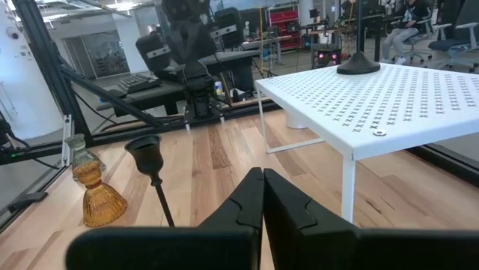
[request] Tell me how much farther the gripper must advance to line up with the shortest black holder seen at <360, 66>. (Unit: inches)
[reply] Around 12.0 inches
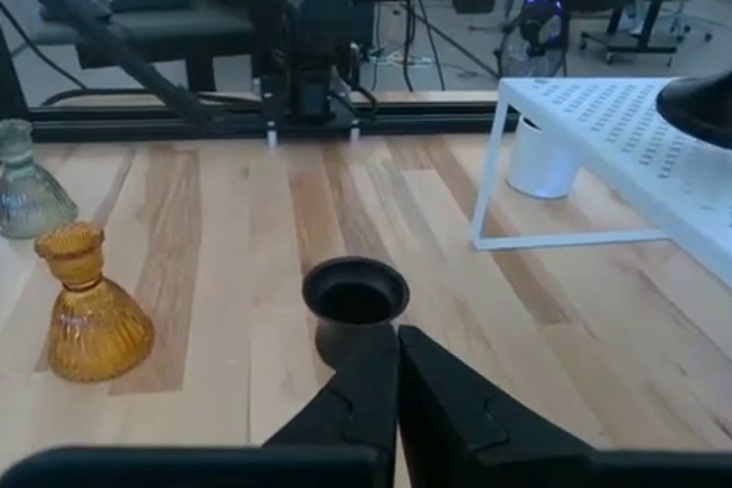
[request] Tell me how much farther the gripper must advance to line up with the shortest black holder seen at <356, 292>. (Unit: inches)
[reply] Around 2.0 inches
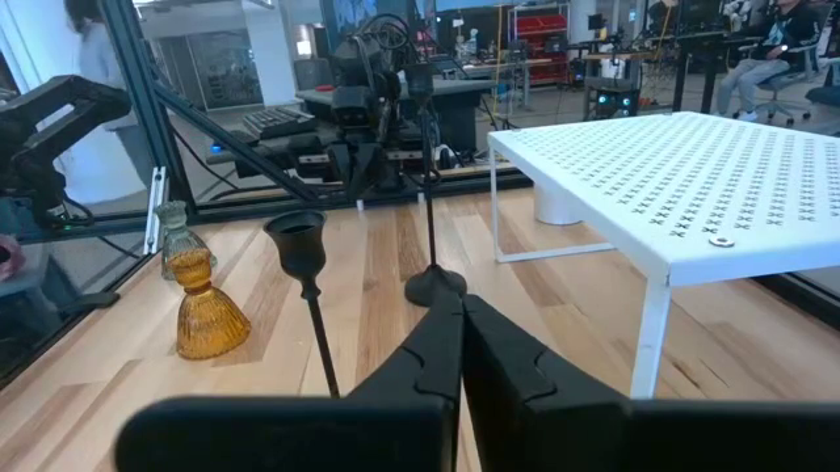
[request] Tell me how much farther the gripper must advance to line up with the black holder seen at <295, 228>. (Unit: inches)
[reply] Around 4.2 inches
